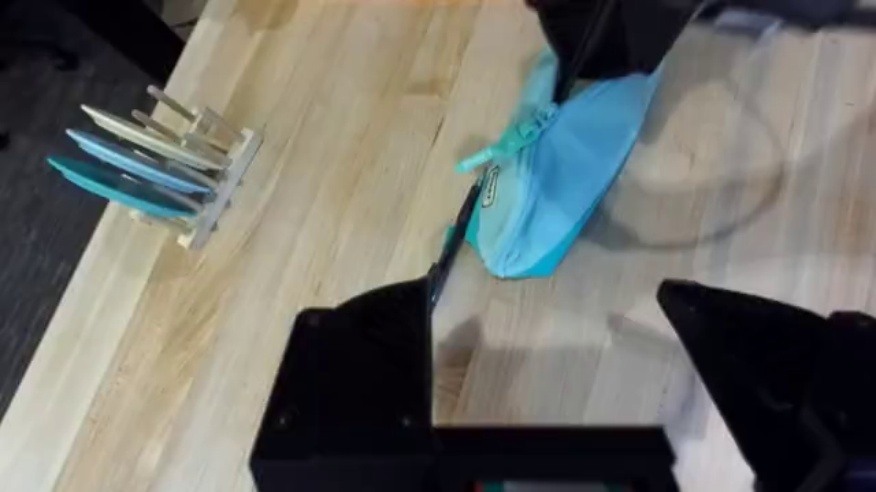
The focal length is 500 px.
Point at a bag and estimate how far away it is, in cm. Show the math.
Location: (557, 155)
Edge pixels: (481, 256), (594, 82)
Apparent size = √((594 − 481)² + (256 − 82)²) = 207 px
True size ≈ 14.3 cm
Depth = focal length × true size / apparent size = 500 × 14.3 / 207 = 34.5 cm
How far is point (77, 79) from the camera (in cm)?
184.0
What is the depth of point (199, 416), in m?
0.428
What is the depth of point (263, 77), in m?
0.514
